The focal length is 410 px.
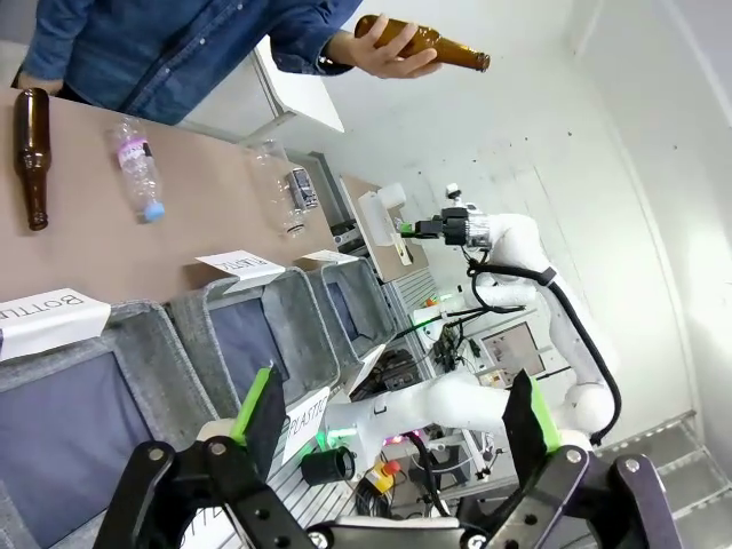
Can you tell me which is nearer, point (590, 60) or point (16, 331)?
point (16, 331)

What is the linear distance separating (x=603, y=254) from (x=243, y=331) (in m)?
2.96

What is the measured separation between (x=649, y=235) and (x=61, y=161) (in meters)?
3.42

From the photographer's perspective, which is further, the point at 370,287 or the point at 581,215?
the point at 581,215

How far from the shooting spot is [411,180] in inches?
126.71

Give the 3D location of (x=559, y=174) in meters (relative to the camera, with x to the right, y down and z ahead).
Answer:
(1.549, -0.832, 2.837)

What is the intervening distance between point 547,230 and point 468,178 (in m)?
0.73

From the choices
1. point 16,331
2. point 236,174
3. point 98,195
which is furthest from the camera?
point 236,174

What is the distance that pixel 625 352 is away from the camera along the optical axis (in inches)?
108.68

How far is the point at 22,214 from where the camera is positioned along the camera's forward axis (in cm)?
36.7

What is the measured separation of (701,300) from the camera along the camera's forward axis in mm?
2195

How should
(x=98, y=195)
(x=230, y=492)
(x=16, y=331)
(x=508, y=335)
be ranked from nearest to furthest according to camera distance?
(x=230, y=492) → (x=16, y=331) → (x=98, y=195) → (x=508, y=335)

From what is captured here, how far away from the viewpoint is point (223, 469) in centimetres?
9.2

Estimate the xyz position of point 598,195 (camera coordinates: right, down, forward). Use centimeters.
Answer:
(183.9, -67.3, 274.2)

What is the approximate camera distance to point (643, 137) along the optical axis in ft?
7.54

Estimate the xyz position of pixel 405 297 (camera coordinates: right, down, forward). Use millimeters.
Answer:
(234, 69, 1986)

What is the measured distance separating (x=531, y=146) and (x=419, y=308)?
1757 millimetres

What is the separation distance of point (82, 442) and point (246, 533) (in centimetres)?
41.1

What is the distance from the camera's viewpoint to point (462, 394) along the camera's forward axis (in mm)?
847

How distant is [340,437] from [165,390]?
58.4cm

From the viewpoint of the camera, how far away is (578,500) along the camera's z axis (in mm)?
86

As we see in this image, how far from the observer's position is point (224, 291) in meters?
0.58
